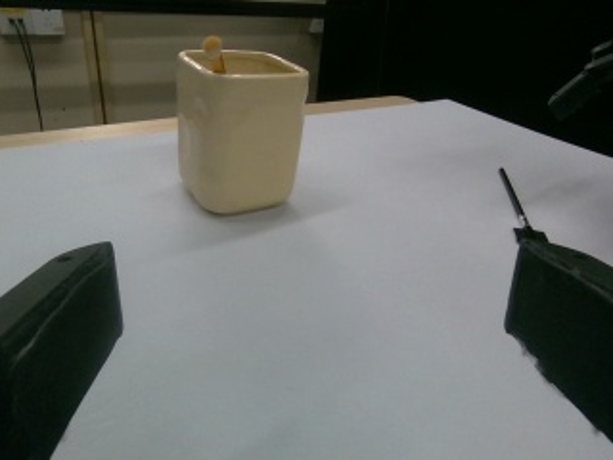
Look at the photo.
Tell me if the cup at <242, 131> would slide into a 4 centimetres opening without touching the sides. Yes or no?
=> no
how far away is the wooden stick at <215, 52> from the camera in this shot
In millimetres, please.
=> 255
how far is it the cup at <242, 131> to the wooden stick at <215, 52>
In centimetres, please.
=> 5.6
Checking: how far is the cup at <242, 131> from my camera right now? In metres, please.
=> 0.291
